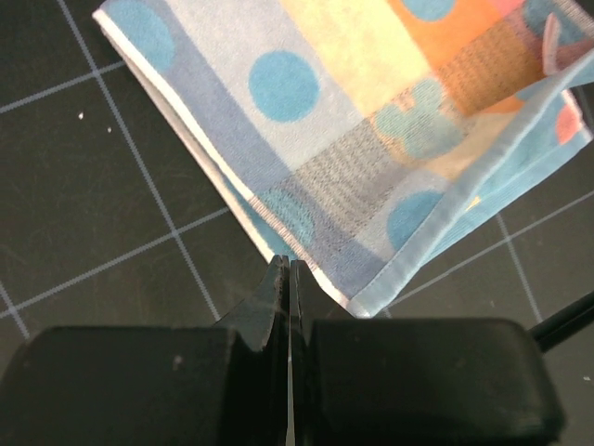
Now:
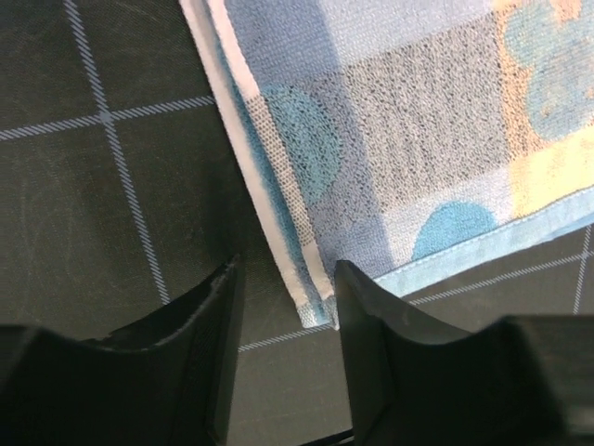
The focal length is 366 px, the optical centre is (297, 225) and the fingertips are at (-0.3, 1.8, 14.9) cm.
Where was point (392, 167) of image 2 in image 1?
[344, 212]
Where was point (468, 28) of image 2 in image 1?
[354, 130]
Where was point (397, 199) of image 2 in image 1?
[358, 225]
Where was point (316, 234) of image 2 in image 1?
[319, 264]
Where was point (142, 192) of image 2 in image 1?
[201, 269]
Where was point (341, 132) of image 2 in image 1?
[305, 204]
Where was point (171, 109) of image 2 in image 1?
[207, 219]
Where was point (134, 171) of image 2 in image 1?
[194, 258]
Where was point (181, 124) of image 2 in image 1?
[214, 226]
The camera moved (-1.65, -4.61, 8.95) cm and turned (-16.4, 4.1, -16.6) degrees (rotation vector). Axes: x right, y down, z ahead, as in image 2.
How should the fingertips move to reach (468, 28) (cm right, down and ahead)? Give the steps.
In image 1: (354, 130)
Lens distortion: small
With the camera's turn undone = (354, 130) rotated by (16.4, -4.1, 16.6) degrees = (376, 29)
Parallax in x = 376 − 468 = -92 px
Pixels from centre = 376 − 297 = 79 px
Depth = (focal length × move right − pixels from centre × move ahead) / parallax = (366 × (-1.65) − 79 × 8.95) / (-92) = (-603.9 − 707.05) / (-92) = -1310.95 / (-92) = 14.2 cm
Right of the camera = (x − centre x) × depth / focal length = (468 − 297) × 14.2 / 366 = 6.6 cm
Down from the camera = (y − centre y) × depth / focal length = (28 − 225) × 14.2 / 366 = -7.6 cm
From the fingertips = (right, down, depth) − fingertips = (6.6, -7.6, 14.2) − (-0.3, 1.8, 14.9) = (6.9, -9.4, -0.7) cm
Would the fingertips close on that exact spot? no
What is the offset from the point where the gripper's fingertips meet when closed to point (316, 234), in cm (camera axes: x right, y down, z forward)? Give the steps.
In image 1: (319, 264)
Lens distortion: small
With the camera's turn undone = (319, 264) rotated by (16.4, -4.1, 16.6) degrees = (296, 161)
Parallax in y = 161 − 234 = -73 px
Pixels from centre = 161 − 225 = -64 px
Depth = (focal length × move down − pixels from centre × move ahead) / parallax = (366 × (-4.61) − (-64) × 8.95) / (-73) = (-1687.26 − (-572.8)) / (-73) = -1114.46 / (-73) = 15.3 cm
Right of the camera = (x − centre x) × depth / focal length = (316 − 297) × 15.3 / 366 = 0.8 cm
Down from the camera = (y − centre y) × depth / focal length = (234 − 225) × 15.3 / 366 = 0.4 cm
From the fingertips = (right, down, depth) − fingertips = (0.8, 0.4, 15.3) − (-0.3, 1.8, 14.9) = (1.1, -1.4, 0.4) cm
Would the fingertips close on that exact spot? maybe
